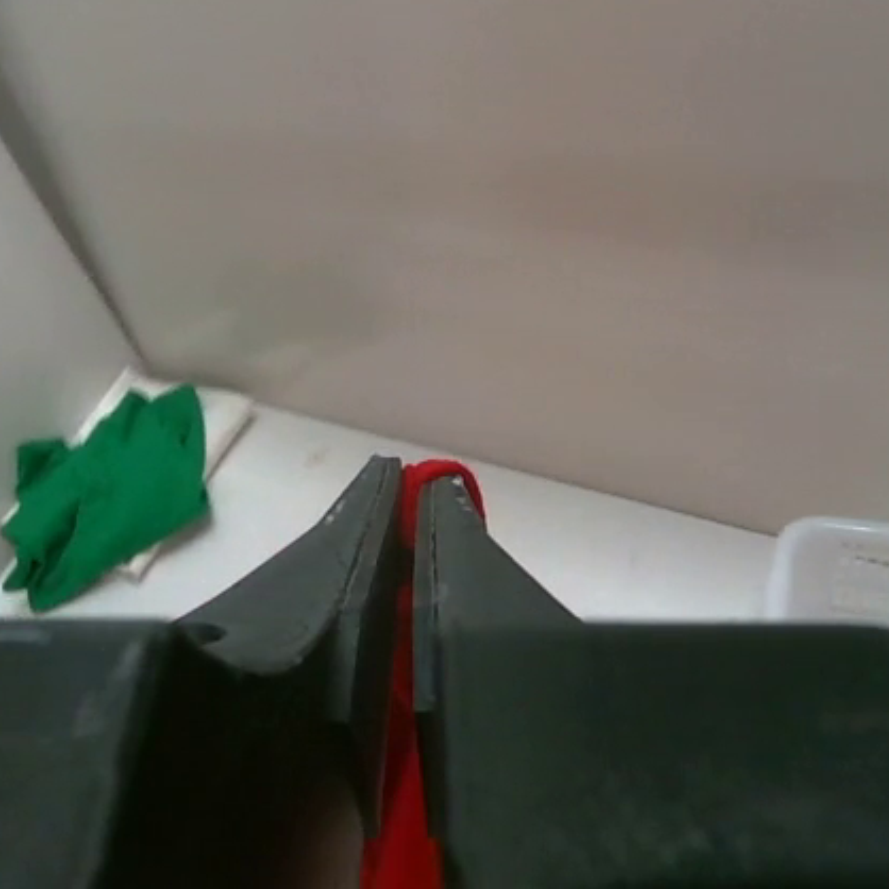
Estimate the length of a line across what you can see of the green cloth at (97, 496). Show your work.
True size ~ 22.0 cm
Edges: (8, 540), (203, 446)
Size in the image = sqrt((203 - 8)**2 + (540 - 446)**2) = 216 px
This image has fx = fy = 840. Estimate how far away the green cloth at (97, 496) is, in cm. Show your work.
Distance from the camera = focal length * true size / size in the image = 840 * 22.0 / 216 = 85.6 cm
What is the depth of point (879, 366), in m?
0.595
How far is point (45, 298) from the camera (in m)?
0.953
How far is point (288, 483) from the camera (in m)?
0.930
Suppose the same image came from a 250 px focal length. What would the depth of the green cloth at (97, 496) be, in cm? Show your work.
Distance from the camera = focal length * true size / size in the image = 250 * 22.0 / 216 = 25.5 cm
